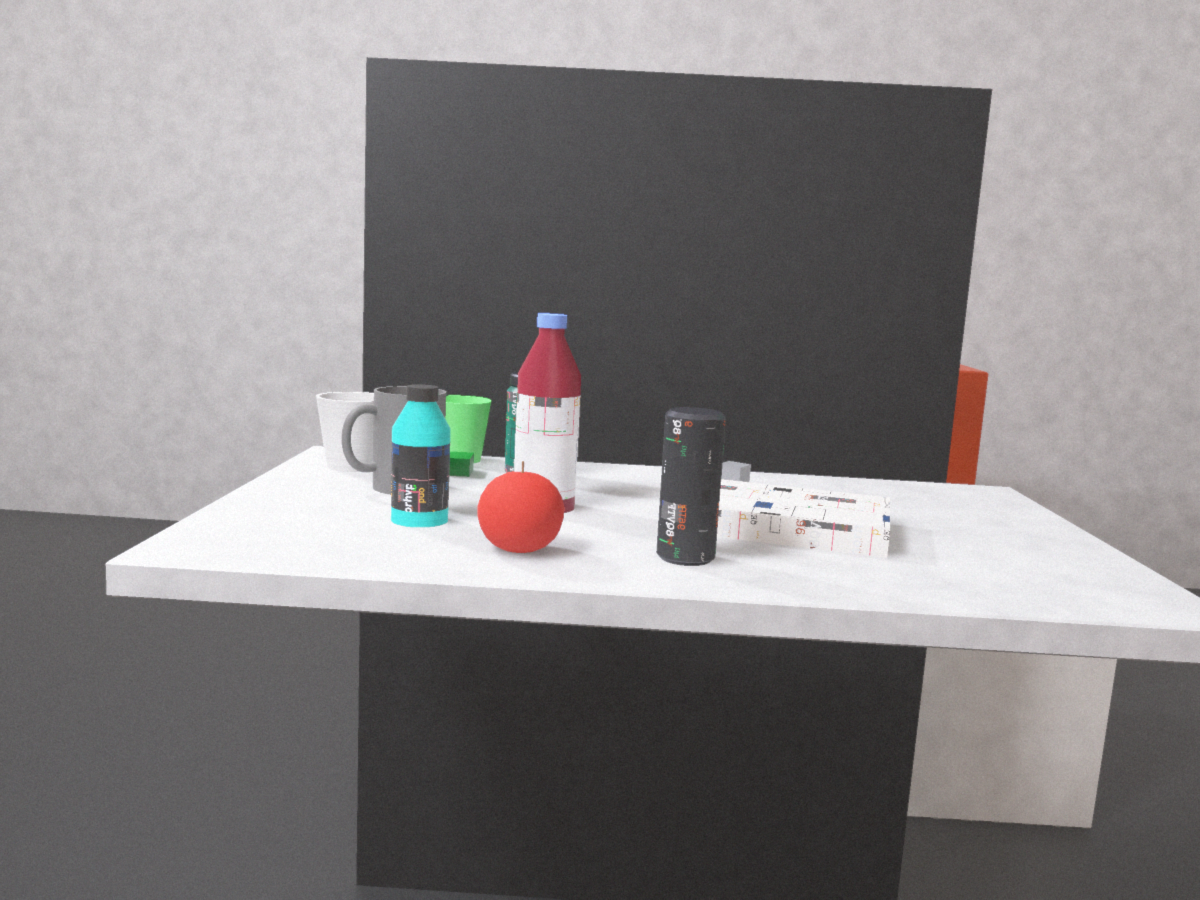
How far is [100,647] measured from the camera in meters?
2.74

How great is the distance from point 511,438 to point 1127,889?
1528 mm

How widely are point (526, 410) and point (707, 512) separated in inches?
9.66

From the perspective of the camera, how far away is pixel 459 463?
119.9 cm

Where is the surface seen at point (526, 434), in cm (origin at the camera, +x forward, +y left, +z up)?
(103.5, 7.5, 1.6)

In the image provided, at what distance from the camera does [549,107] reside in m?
1.53

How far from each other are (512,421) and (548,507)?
0.33 m

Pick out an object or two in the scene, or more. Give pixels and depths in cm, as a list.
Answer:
- block [461, 463]: 119.9 cm
- cup [334, 425]: 117.6 cm

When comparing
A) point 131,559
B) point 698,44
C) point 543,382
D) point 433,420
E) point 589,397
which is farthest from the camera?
point 698,44

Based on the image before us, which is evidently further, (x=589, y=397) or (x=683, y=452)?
(x=589, y=397)

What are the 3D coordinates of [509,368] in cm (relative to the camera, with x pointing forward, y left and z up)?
(160.2, 14.3, 12.9)

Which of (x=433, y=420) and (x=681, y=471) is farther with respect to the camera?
(x=433, y=420)

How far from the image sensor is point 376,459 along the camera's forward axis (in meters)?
1.10

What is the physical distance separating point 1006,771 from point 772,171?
133.0 cm

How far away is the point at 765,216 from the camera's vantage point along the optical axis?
1.55 meters

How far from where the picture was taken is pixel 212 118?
374.8cm

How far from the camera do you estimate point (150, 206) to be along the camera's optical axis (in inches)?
150.30

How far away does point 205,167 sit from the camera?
378.1 cm
